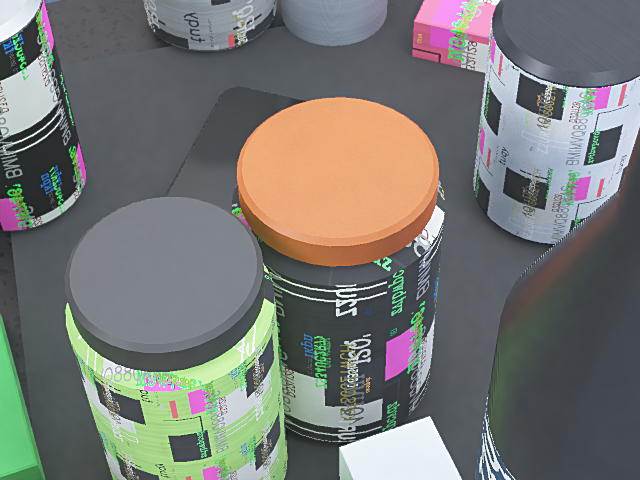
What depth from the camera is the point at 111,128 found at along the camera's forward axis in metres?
0.638

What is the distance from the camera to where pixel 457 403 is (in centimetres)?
52.8

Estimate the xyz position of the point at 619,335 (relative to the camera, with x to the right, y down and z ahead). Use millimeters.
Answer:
(70, 22, 285)

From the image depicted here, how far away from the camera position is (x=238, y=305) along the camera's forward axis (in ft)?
1.295

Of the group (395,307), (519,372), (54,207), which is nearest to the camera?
(519,372)

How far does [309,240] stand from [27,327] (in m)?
0.196

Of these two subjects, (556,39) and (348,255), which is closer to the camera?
(348,255)

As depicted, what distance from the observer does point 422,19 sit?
25.55 inches

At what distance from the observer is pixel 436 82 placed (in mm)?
656

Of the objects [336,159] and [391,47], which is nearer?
[336,159]

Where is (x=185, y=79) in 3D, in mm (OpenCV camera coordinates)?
(-73, -87, 661)

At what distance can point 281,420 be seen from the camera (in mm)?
469

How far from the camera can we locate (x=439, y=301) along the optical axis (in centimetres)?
56.3

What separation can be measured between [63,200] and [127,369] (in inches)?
8.28

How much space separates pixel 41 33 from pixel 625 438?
33.1 cm

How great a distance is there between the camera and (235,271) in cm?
40.4

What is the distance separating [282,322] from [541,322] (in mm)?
166
